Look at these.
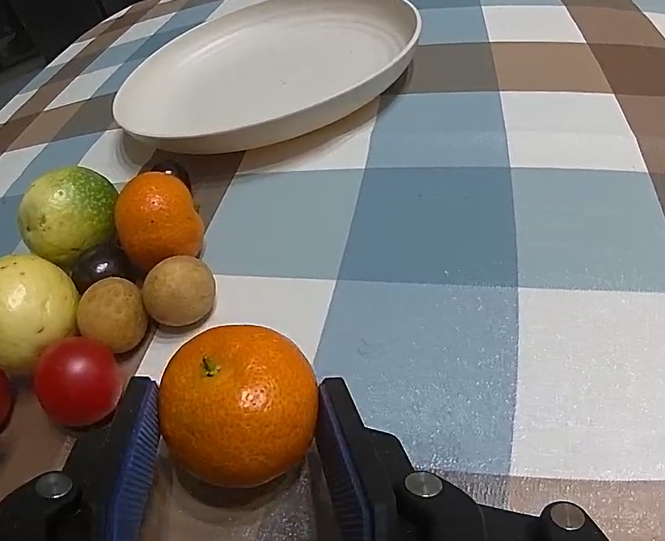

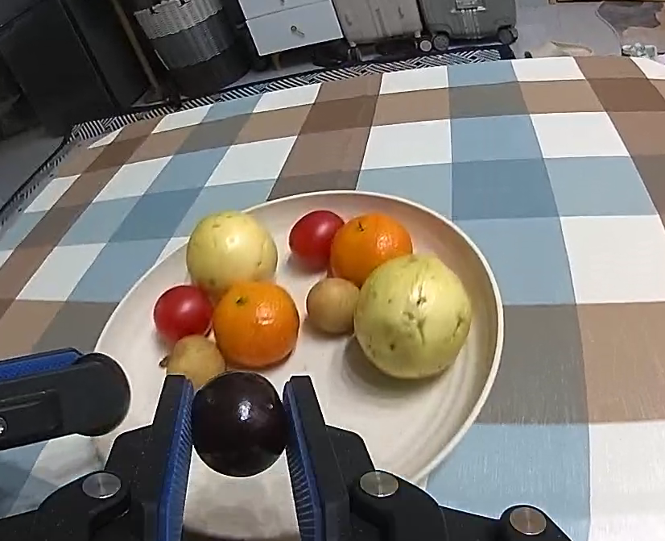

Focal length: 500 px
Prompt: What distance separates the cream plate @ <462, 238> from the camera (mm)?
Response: 234mm

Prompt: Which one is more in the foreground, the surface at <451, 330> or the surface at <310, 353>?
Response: The surface at <451, 330>

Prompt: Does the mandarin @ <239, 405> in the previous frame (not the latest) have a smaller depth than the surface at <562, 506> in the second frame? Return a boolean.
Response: True

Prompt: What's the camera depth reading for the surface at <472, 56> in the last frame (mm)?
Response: 1650mm

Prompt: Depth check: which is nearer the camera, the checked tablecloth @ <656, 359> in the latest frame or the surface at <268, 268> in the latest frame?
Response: The checked tablecloth @ <656, 359> in the latest frame

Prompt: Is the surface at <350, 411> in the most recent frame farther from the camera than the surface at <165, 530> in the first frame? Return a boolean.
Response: True

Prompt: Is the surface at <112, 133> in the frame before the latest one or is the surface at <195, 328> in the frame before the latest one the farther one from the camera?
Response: The surface at <112, 133> in the frame before the latest one

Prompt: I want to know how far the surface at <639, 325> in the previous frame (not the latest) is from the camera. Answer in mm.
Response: 143mm

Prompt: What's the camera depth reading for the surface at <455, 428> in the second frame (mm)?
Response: 175mm

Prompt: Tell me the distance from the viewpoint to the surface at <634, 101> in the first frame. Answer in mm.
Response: 217mm

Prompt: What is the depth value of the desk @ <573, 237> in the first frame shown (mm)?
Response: 173mm

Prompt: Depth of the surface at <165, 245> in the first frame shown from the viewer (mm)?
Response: 185mm

